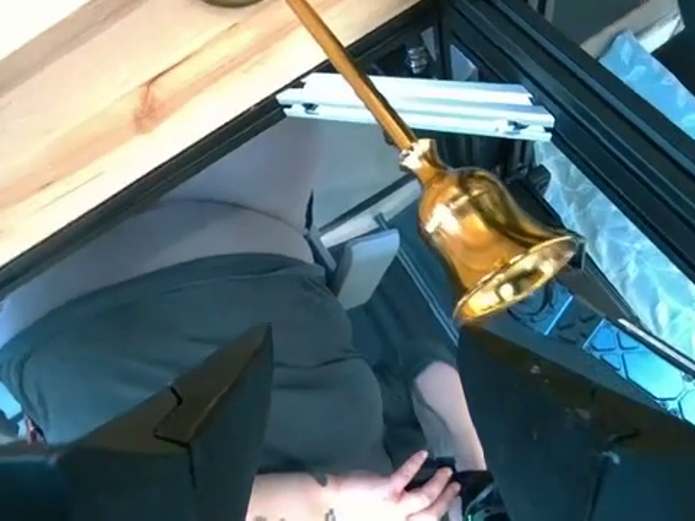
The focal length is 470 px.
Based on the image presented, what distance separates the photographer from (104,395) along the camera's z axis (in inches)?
20.44

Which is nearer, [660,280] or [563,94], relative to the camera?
[563,94]

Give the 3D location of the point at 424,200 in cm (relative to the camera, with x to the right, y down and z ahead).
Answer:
(1.9, -1.5, 11.9)

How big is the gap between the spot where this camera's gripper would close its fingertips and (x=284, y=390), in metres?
0.510

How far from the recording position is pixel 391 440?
68.1cm

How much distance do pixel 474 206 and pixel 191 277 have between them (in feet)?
1.592

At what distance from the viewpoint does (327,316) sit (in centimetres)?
69.0

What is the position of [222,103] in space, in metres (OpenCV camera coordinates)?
(-0.073, -0.091, 0.270)

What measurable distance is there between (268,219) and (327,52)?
19.51 inches

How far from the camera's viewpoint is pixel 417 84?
26.1cm

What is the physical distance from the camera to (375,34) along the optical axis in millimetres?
281

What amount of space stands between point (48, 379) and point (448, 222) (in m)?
0.576

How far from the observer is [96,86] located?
0.227 metres

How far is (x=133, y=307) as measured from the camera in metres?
0.522

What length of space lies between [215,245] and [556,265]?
0.503 metres

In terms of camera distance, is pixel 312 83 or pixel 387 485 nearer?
pixel 312 83

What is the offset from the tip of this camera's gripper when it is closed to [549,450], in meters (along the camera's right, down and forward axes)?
(0.024, 0.010, -0.037)

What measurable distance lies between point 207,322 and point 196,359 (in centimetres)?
4.5

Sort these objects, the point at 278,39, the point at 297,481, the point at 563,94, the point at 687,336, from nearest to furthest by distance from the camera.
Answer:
1. the point at 563,94
2. the point at 278,39
3. the point at 297,481
4. the point at 687,336

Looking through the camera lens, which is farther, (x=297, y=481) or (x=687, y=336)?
(x=687, y=336)

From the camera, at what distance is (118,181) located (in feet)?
0.911

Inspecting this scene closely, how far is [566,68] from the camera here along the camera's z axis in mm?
222

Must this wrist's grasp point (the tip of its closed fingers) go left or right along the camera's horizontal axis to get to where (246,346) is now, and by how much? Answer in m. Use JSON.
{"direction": "left", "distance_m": 0.026}

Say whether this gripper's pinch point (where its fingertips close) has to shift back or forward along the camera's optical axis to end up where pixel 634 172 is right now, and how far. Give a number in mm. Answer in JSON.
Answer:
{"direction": "forward", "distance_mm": 94}

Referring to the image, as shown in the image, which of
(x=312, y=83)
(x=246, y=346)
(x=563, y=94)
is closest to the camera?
(x=246, y=346)

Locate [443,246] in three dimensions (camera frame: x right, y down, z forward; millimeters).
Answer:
(23, -3, 115)

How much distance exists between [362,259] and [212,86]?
56.4 centimetres
